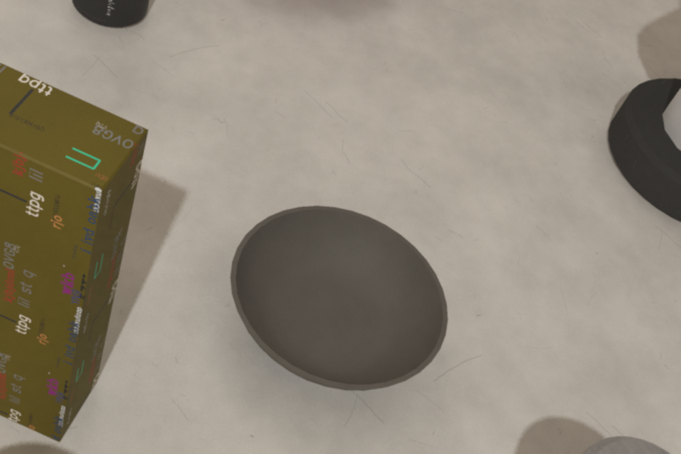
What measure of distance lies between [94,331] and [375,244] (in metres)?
0.21

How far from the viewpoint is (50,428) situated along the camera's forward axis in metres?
0.49

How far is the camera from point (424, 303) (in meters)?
0.59

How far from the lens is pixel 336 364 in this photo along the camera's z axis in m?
0.57

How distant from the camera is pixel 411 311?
23.47 inches

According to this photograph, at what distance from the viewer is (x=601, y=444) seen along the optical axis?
1.438ft

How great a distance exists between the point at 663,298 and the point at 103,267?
1.372 feet

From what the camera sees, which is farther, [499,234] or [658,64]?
[658,64]

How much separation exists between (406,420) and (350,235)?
0.12m

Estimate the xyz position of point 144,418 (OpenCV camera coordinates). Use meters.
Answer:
(-0.101, 0.098, 0.519)

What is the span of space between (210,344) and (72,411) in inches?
3.66

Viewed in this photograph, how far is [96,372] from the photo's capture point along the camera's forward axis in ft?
1.67

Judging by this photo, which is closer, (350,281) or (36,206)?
(36,206)

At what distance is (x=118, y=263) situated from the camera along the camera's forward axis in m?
0.44

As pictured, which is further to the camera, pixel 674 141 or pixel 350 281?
pixel 674 141

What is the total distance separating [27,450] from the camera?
48.9 centimetres

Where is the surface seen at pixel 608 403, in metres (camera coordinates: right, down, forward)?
(0.163, 0.107, 0.614)
